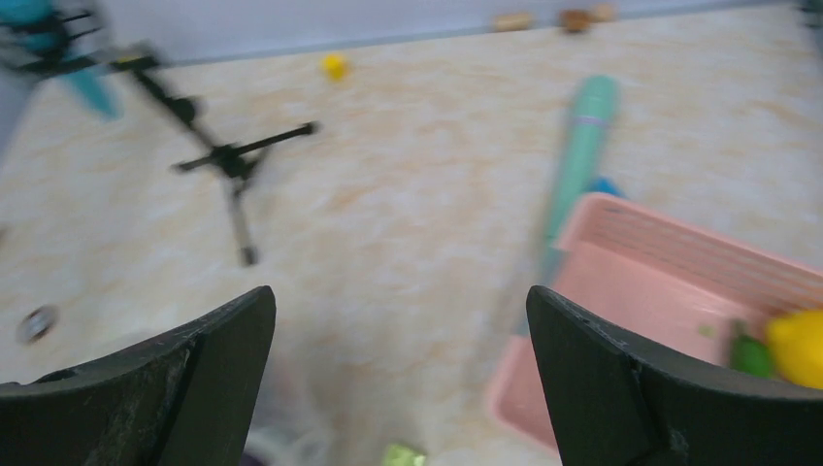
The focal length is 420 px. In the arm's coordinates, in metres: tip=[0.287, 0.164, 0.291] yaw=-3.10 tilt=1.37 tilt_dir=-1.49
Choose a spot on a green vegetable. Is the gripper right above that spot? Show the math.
Green vegetable: at (747, 354)
Going straight down, the gripper lands at: (460, 396)
Gap right in the image ≈ 0.236 m
Gap up in the image ≈ 0.021 m
Image right, in the arm's axes = (cos(yaw), sin(yaw)) = (cos(-3.10), sin(-3.10)) = (-0.999, -0.042)
Image up, in the arm's axes = (-sin(yaw), cos(yaw)) = (0.042, -0.999)
Move = gap right × image right + gap up × image up = 0.236 × (-0.999, -0.042) + 0.021 × (0.042, -0.999) = (-0.235, -0.031) m
New position = tip + move = (0.287, 0.164) + (-0.235, -0.031) = (0.052, 0.133) m
Length of the move = √((-0.235)² + (-0.031)²) = 0.237 m
Lined up (within 0.02 m)? 0.237 ≥ 0.02, so no
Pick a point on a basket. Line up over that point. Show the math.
Basket: at (621, 301)
Going straight down, the gripper lands at: (460, 396)
Gap right in the image ≈ 0.157 m
Gap up in the image ≈ 0.081 m
Image right, in the arm's axes = (cos(yaw), sin(yaw)) = (cos(-3.10), sin(-3.10)) = (-0.999, -0.042)
Image up, in the arm's axes = (-sin(yaw), cos(yaw)) = (0.042, -0.999)
Move = gap right × image right + gap up × image up = 0.157 × (-0.999, -0.042) + 0.081 × (0.042, -0.999) = (-0.153, -0.088) m
New position = tip + move = (0.287, 0.164) + (-0.153, -0.088) = (0.134, 0.076) m
Length of the move = √((-0.153)² + (-0.088)²) = 0.177 m
Lined up before the move (within 0.02 m)? 0.177 ≥ 0.02, so no
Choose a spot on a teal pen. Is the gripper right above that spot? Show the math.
Teal pen: at (580, 155)
Going straight down, the gripper lands at: (460, 396)
Gap right in the image ≈ 0.139 m
Gap up in the image ≈ 0.224 m
Image right, in the arm's axes = (cos(yaw), sin(yaw)) = (cos(-3.10), sin(-3.10)) = (-0.999, -0.042)
Image up, in the arm's axes = (-sin(yaw), cos(yaw)) = (0.042, -0.999)
Move = gap right × image right + gap up × image up = 0.139 × (-0.999, -0.042) + 0.224 × (0.042, -0.999) = (-0.129, -0.230) m
New position = tip + move = (0.287, 0.164) + (-0.129, -0.230) = (0.158, -0.066) m
Length of the move = √((-0.129)² + (-0.230)²) = 0.264 m
Lined up (within 0.02 m)? 0.264 ≥ 0.02, so no
